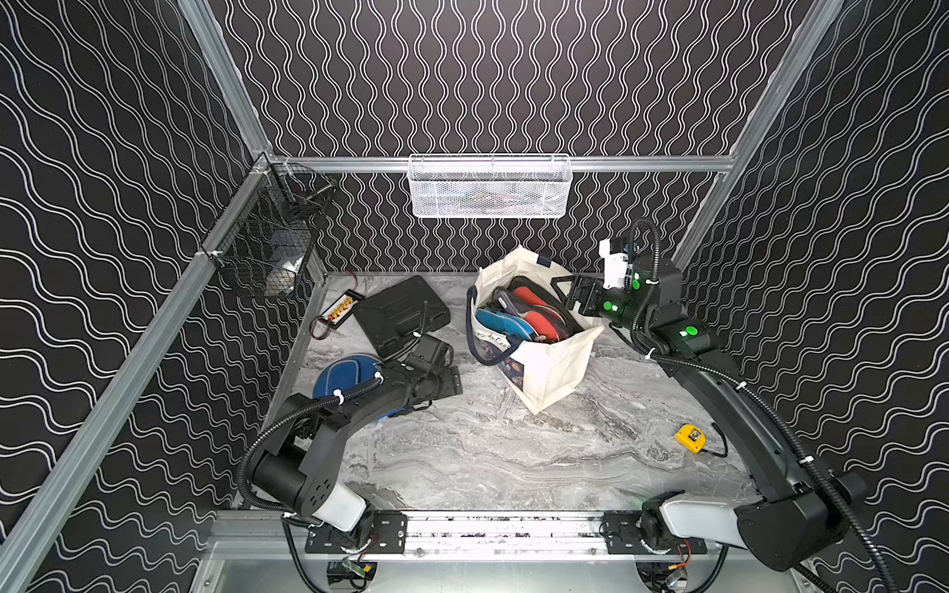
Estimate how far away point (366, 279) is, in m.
1.221
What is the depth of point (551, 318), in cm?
88.7
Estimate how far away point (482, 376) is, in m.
0.994
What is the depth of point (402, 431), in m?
0.902
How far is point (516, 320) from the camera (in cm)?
88.1
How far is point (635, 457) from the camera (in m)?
0.863
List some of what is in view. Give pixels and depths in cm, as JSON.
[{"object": "cream canvas tote bag", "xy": [521, 320], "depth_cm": 87.8}, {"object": "dark grey paddle case", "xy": [525, 294], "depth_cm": 99.4}, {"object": "teal paddle case", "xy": [495, 320], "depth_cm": 95.5}, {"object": "red paddle case", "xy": [548, 320], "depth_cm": 87.8}, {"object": "black plastic case", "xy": [382, 316], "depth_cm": 104.7}]
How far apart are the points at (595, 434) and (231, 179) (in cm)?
103.4
